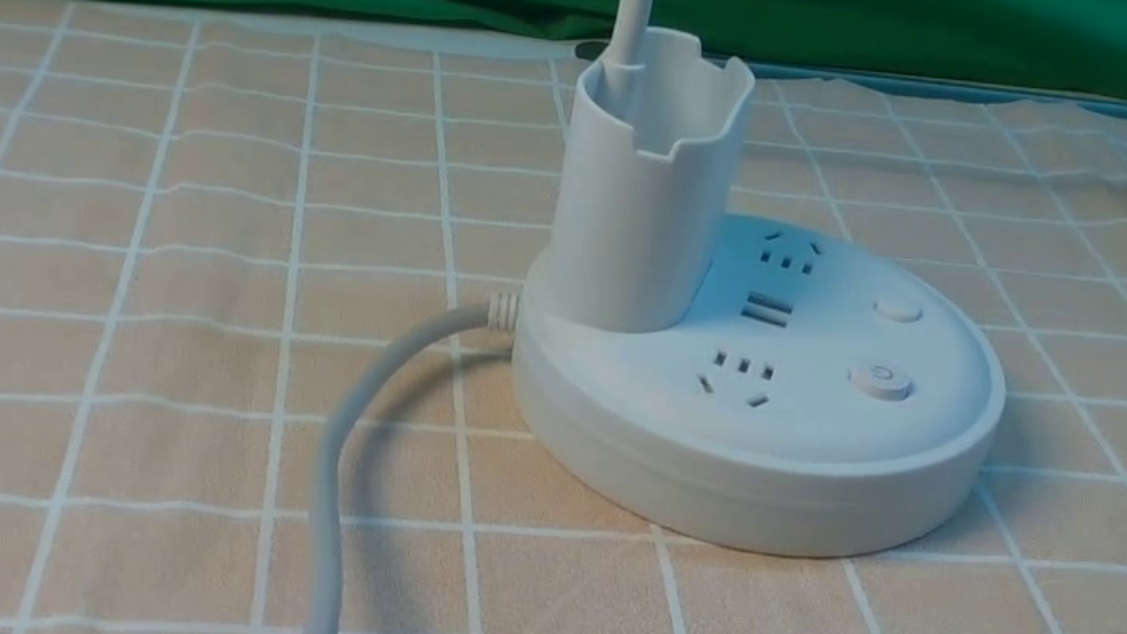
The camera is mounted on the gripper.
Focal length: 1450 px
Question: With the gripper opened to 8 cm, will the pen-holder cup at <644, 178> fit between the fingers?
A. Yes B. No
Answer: A

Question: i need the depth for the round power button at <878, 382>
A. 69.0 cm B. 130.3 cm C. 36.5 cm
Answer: C

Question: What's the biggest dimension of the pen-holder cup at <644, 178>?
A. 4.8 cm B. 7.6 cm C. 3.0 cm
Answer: B

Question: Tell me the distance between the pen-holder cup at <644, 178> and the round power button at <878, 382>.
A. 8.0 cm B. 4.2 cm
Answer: A

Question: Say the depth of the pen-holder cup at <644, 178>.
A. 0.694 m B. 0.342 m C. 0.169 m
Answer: B

